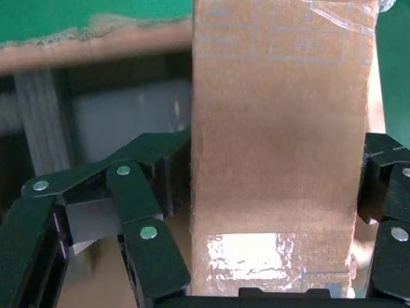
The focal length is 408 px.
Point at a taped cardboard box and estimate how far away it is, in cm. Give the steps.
Location: (280, 62)
Edges: (193, 84), (368, 87)
Size in the image = sqrt((368 - 193)^2 + (87 - 84)^2) = 175 px
Actual size ≈ 5.1 cm
Depth = focal length * actual size / size in the image = 408 * 5.1 / 175 = 11.9 cm
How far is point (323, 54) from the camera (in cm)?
11.6
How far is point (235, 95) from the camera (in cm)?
11.5
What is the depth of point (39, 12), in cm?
50.0
